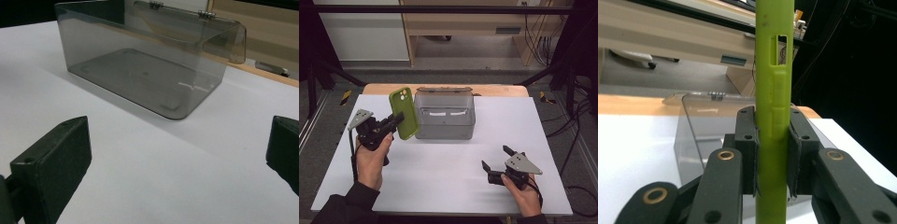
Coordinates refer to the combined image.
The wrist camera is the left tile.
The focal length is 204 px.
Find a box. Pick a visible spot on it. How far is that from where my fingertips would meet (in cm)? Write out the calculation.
Where the fingertips would meet: pixel (177, 123), depth ≈ 11.2 cm
Box: pixel (150, 60), depth ≈ 22.3 cm
Forward = object depth - fingertip depth = 22.3 - 11.2 = 11.1 cm
Right of the fingertips ≈ -2.0 cm
Down from the fingertips ≈ -6.3 cm
Total distance = sqrt(forward^2 + right^2 + down^2) = sqrt(11.1^2 + (-2.0)^2 + (-6.3)^2) = 12.9 cm
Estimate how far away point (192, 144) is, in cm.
22.3
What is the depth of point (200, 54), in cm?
21.7
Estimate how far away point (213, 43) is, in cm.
23.3
